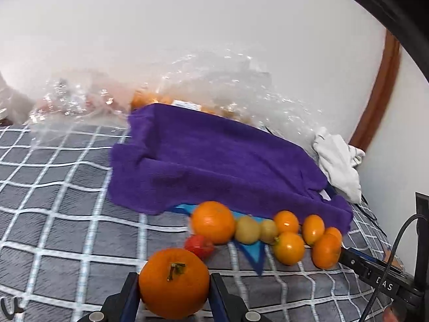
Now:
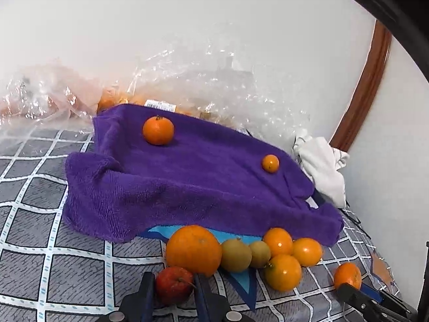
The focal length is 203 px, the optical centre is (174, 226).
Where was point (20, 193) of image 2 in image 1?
[68, 175]
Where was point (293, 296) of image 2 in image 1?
[298, 272]
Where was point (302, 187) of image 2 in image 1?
[316, 181]
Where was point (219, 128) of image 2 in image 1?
[240, 126]
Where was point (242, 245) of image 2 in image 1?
[253, 223]
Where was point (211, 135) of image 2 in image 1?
[232, 132]
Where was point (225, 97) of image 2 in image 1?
[245, 97]
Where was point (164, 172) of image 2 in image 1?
[190, 163]
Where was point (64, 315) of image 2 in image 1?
[104, 264]
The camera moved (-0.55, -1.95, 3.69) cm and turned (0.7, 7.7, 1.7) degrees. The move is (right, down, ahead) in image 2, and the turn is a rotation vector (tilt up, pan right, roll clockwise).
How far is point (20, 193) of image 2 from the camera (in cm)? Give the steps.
Same point in image 1: (68, 175)
Lens distortion: too large to triangulate
Depth by eye ≈ 13.9 cm
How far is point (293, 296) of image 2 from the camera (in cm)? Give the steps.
Same point in image 1: (298, 272)
Lens distortion: too large to triangulate
Depth by eye ≈ 15.7 cm
